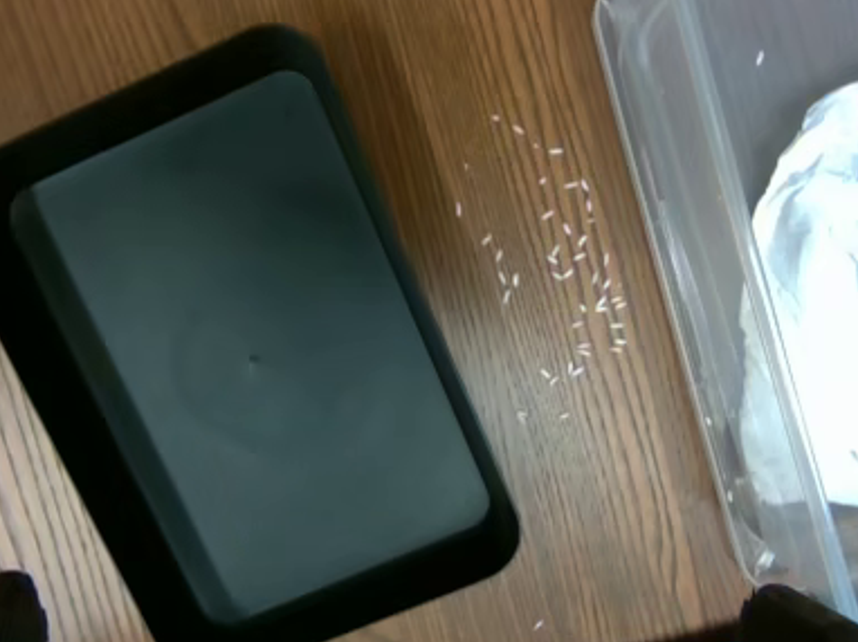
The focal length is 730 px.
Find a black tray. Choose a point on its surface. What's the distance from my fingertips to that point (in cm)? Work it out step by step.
Where the fingertips would meet: pixel (388, 615), depth ≈ 9.5 cm
Black tray: pixel (171, 234), depth ≈ 36.4 cm
Forward = object depth - fingertip depth = 36.4 - 9.5 = 26.9 cm
Right of the fingertips ≈ -11.1 cm
Down from the fingertips ≈ -9.5 cm
Straight-line distance = √(forward² + right² + down²) = √(26.9² + (-11.1)² + (-9.5)²) = 30.6 cm
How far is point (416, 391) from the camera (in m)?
0.373
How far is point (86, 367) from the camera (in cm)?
37.5
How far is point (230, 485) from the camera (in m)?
0.384
